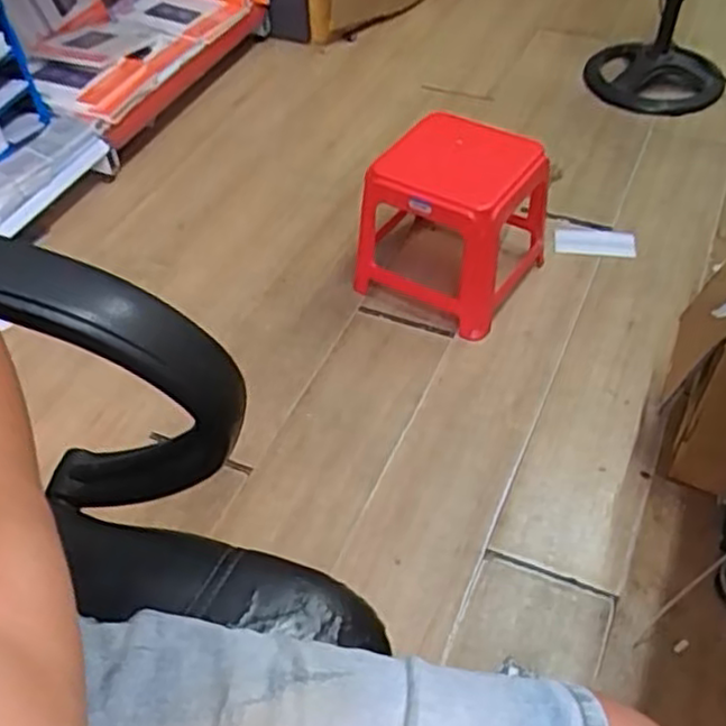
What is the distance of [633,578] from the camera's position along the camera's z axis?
40.98 inches

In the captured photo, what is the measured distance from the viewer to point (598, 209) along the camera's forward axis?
5.074 feet

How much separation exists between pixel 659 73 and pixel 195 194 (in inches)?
40.74

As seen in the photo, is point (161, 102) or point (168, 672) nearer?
point (168, 672)

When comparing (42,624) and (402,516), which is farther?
(402,516)

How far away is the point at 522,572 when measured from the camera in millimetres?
1049

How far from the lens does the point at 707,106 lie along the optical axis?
1.753 meters

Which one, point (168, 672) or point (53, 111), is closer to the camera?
point (168, 672)

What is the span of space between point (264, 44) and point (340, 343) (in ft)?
3.599

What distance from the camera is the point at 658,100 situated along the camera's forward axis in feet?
5.698

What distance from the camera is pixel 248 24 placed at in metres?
1.980

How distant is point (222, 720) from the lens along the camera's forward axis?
0.363 metres

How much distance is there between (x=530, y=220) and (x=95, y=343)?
1.088m

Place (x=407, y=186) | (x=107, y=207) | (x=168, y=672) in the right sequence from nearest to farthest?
(x=168, y=672) → (x=407, y=186) → (x=107, y=207)

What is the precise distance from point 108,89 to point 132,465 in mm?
1364

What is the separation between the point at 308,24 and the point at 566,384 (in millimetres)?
1305

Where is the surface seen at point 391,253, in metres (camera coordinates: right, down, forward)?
(0.056, -0.215, 1.557)

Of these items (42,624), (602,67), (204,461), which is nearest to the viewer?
(42,624)

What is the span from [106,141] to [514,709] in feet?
4.950

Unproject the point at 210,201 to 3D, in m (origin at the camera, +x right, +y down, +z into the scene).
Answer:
(-0.315, -0.330, 1.631)

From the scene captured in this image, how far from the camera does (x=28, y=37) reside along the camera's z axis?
1.791m

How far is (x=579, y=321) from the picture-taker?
1.368 m

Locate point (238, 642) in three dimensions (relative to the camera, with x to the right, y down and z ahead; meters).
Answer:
(-0.069, 0.154, 0.418)
